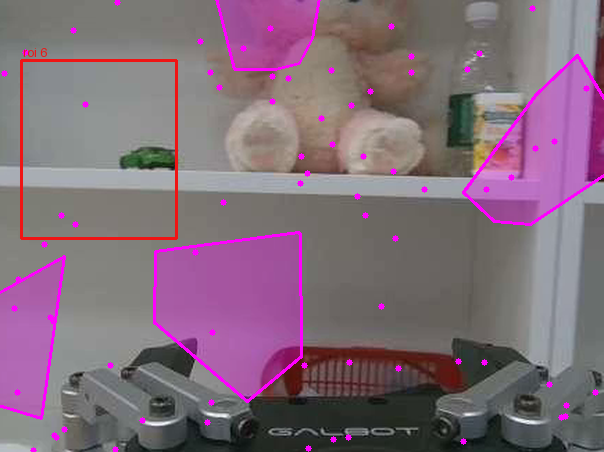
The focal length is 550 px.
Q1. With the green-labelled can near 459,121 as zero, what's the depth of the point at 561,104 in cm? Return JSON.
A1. {"answer_cm": -10.0}

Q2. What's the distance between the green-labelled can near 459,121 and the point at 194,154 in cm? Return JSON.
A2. {"answer_cm": 35.0}

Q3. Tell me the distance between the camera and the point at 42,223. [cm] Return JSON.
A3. {"answer_cm": 76.0}

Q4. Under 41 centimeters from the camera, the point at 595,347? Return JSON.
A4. {"answer": false}

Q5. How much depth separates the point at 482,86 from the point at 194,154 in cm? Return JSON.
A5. {"answer_cm": 18.0}

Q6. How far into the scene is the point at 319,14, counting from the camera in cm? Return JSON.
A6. {"answer_cm": 59.2}

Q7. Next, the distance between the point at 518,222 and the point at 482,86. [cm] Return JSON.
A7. {"answer_cm": 14.2}

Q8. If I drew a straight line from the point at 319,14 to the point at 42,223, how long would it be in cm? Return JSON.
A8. {"answer_cm": 47.6}

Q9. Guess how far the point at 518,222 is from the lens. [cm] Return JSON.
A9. {"answer_cm": 52.6}

